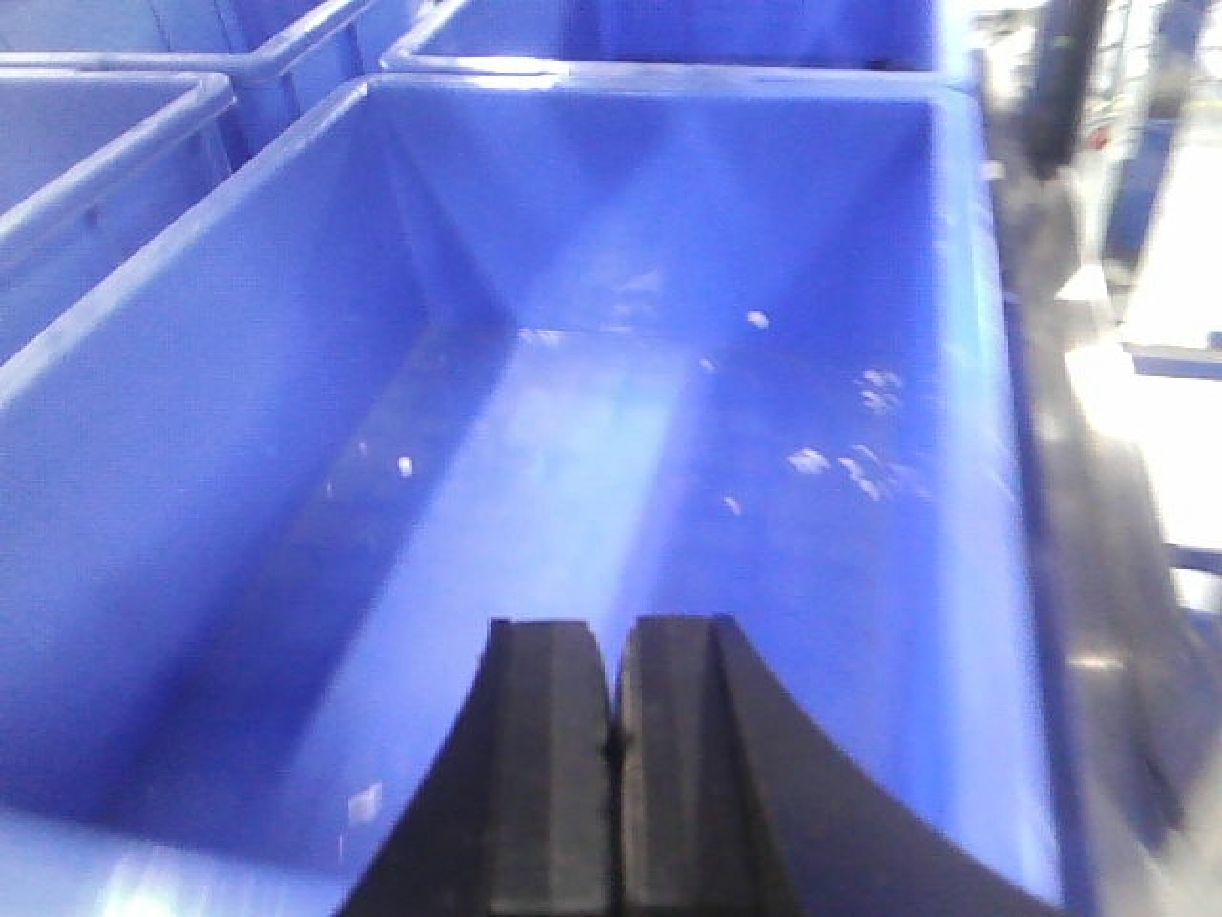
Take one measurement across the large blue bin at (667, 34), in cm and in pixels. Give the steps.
Real size: about 34.0 cm
Edges: (414, 29), (967, 42)
Apparent size = sqrt((967 - 414)^2 + (42 - 29)^2) = 553 px
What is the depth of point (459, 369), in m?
0.616
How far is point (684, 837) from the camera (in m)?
0.081
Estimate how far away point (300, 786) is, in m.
0.395
